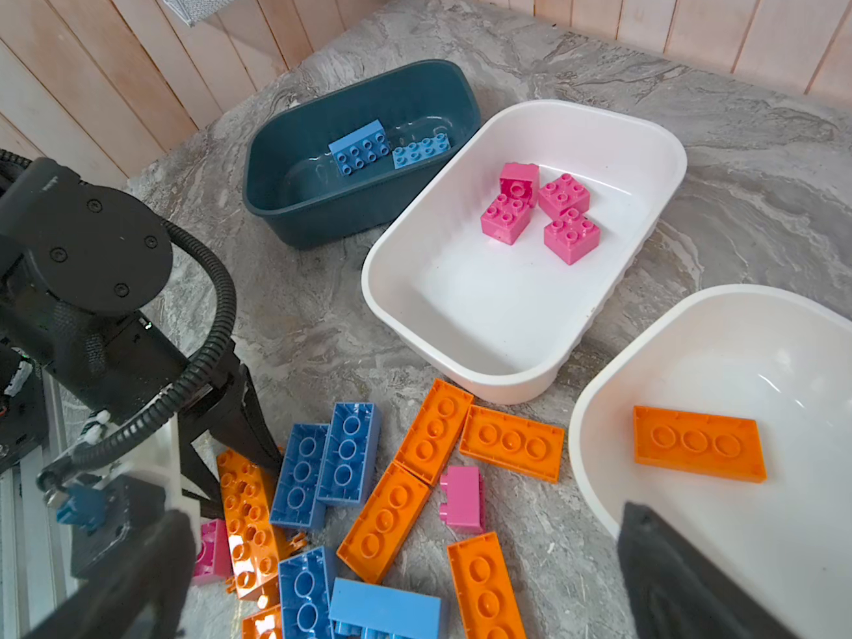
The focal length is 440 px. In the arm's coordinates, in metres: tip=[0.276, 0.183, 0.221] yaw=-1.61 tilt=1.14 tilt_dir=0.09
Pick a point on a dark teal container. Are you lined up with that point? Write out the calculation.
Dark teal container: pixel (316, 205)
Going straight down, the gripper lands at: (489, 600)
Offset right in the image ≈ -0.116 m
Offset up in the image ≈ 0.283 m
Image right, in the arm's axes = (cos(yaw), sin(yaw)) = (cos(-1.61), sin(-1.61)) = (-0.039, -0.999)
Image up, in the arm's axes = (-sin(yaw), cos(yaw)) = (0.999, -0.039)
Move = offset right * image right + offset up * image up = -0.116 * (-0.039, -0.999) + 0.283 * (0.999, -0.039) = (0.287, 0.105) m
Target = tip + move = (0.276, 0.183) + (0.287, 0.105) = (0.563, 0.288) m
Distance to move = sqrt(0.287^2 + 0.105^2) = 0.306 m
Lined up (within 0.02 m)? 0.306 >= 0.02, so no
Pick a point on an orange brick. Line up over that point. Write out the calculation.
Orange brick: pixel (516, 444)
Going straight down, the gripper lands at: (489, 600)
Offset right in the image ≈ 0.029 m
Offset up in the image ≈ 0.080 m
Image right, in the arm's axes = (cos(yaw), sin(yaw)) = (cos(-1.61), sin(-1.61)) = (-0.039, -0.999)
Image up, in the arm's axes = (-sin(yaw), cos(yaw)) = (0.999, -0.039)
Move = offset right * image right + offset up * image up = 0.029 * (-0.039, -0.999) + 0.080 * (0.999, -0.039) = (0.079, -0.032) m
Target = tip + move = (0.276, 0.183) + (0.079, -0.032) = (0.355, 0.151) m
Distance to move = sqrt(0.079^2 + (-0.032)^2) = 0.085 m
Lined up to begin with (within 0.02 m)? 0.085 >= 0.02, so no
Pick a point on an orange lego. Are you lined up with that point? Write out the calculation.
Orange lego: pixel (685, 441)
Going straight down, the gripper lands at: (489, 600)
Offset right in the image ≈ 0.127 m
Offset up in the image ≈ 0.070 m
Image right, in the arm's axes = (cos(yaw), sin(yaw)) = (cos(-1.61), sin(-1.61)) = (-0.039, -0.999)
Image up, in the arm's axes = (-sin(yaw), cos(yaw)) = (0.999, -0.039)
Move = offset right * image right + offset up * image up = 0.127 * (-0.039, -0.999) + 0.070 * (0.999, -0.039) = (0.065, -0.130) m
Target = tip + move = (0.276, 0.183) + (0.065, -0.130) = (0.341, 0.053) m
Distance to move = sqrt(0.065^2 + (-0.130)^2) = 0.145 m
Lined up (within 0.02 m)? 0.145 >= 0.02, so no
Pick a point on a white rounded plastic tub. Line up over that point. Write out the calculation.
White rounded plastic tub: pixel (485, 303)
Going straight down, the gripper lands at: (489, 600)
Offset right in the image ≈ 0.021 m
Offset up in the image ≈ 0.193 m
Image right, in the arm's axes = (cos(yaw), sin(yaw)) = (cos(-1.61), sin(-1.61)) = (-0.039, -0.999)
Image up, in the arm's axes = (-sin(yaw), cos(yaw)) = (0.999, -0.039)
Move = offset right * image right + offset up * image up = 0.021 * (-0.039, -0.999) + 0.193 * (0.999, -0.039) = (0.192, -0.029) m
Target = tip + move = (0.276, 0.183) + (0.192, -0.029) = (0.468, 0.154) m
Distance to move = sqrt(0.192^2 + (-0.029)^2) = 0.194 m
Lined up to begin with (within 0.02 m)? 0.194 >= 0.02, so no
